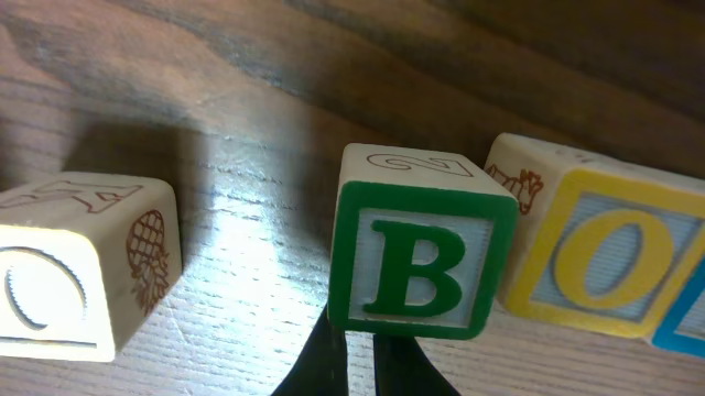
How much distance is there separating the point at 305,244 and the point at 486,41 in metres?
0.065

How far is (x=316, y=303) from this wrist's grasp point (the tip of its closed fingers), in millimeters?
12

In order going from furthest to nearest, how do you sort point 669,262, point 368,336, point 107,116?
point 368,336
point 107,116
point 669,262

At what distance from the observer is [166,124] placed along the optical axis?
85 mm

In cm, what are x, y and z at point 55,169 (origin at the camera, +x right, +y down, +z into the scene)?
(-7.4, -0.7, 8.9)

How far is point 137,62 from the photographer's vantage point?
0.263 feet

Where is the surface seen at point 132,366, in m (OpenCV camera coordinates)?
(-0.067, 0.053, 0.110)

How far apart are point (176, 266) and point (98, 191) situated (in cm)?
2.7

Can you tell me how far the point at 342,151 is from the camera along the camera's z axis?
0.086 meters

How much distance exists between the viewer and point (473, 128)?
0.276 feet

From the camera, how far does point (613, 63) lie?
79 mm

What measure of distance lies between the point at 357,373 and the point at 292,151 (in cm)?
7.2

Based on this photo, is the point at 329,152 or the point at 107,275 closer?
the point at 107,275

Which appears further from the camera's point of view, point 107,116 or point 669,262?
point 107,116

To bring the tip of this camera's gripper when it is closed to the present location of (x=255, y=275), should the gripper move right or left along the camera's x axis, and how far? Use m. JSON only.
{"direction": "left", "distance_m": 0.026}

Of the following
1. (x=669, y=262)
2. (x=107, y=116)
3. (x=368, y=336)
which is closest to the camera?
(x=669, y=262)

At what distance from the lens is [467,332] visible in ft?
0.218

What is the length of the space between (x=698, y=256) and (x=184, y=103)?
0.348 ft

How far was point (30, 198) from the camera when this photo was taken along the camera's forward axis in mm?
72

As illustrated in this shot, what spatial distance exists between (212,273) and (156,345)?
0.033 metres

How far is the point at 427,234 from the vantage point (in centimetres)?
6.0

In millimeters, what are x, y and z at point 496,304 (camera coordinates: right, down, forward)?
(42, 31, 101)

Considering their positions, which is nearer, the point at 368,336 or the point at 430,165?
the point at 430,165

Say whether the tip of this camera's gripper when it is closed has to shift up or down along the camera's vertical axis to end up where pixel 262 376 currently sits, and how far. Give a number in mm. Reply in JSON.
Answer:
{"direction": "down", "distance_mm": 22}

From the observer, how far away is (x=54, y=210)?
68 mm

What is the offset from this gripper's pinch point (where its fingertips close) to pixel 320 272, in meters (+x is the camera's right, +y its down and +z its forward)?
(-0.008, -0.014, 0.003)

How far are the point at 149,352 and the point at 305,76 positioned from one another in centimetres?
9.5
